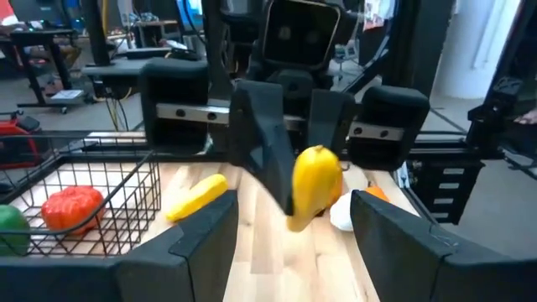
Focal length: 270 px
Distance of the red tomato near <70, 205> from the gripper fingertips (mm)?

About 416 millimetres.

